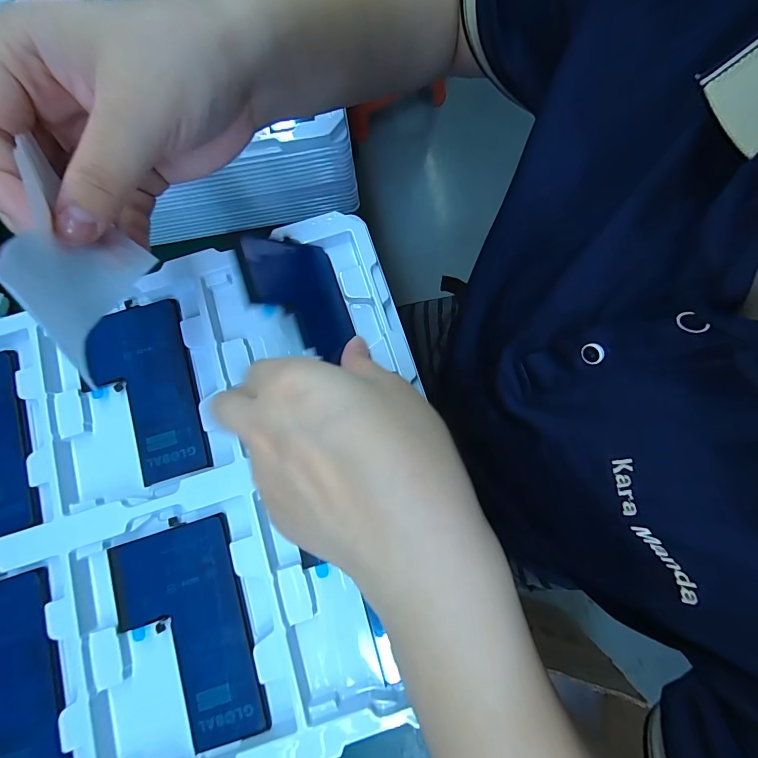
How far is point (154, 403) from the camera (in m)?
0.216
